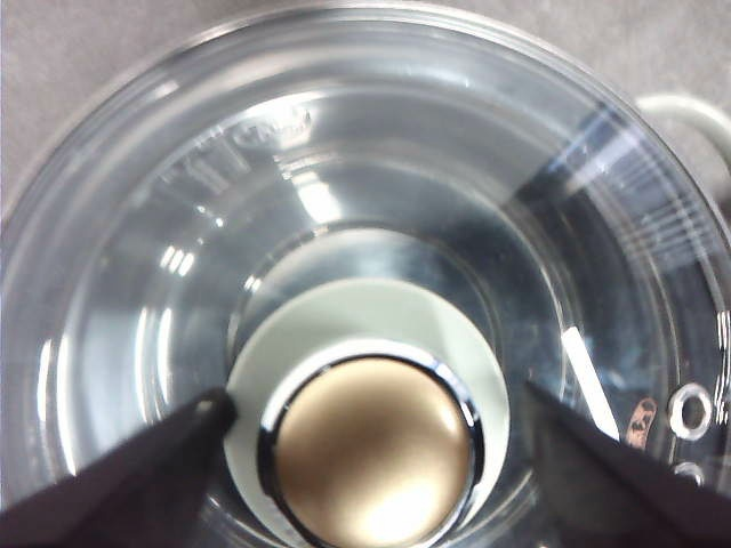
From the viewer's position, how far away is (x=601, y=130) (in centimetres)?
16.5

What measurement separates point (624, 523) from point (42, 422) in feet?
0.553

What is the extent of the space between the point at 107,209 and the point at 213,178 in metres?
0.037

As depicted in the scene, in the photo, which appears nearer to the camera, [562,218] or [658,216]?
[658,216]

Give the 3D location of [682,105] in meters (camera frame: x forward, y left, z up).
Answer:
(0.180, -0.104, 0.058)

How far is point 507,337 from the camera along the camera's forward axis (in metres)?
0.245

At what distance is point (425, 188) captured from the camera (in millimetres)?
231

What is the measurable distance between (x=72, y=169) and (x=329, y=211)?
11.0 cm

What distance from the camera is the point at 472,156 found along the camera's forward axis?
20.0 centimetres

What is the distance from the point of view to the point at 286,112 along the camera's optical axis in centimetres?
17.1

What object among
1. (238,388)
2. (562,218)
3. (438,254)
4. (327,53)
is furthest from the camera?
(438,254)

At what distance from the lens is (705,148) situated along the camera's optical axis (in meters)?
0.310

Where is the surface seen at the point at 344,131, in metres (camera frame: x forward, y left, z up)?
(0.192, 0.013, 0.052)

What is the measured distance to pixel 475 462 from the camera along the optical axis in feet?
0.342

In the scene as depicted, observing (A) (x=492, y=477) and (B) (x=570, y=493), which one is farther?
(A) (x=492, y=477)

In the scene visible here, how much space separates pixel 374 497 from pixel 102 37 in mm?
309

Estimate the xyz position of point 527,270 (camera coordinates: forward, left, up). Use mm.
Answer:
(235, -67, 1)

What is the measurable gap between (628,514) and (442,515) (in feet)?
0.115

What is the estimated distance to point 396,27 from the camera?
15.6 cm

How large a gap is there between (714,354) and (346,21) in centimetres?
15.4

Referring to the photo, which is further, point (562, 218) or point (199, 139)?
point (562, 218)

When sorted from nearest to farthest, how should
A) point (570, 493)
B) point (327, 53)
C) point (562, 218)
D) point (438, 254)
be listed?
1. point (570, 493)
2. point (327, 53)
3. point (562, 218)
4. point (438, 254)

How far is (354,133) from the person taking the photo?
0.638ft
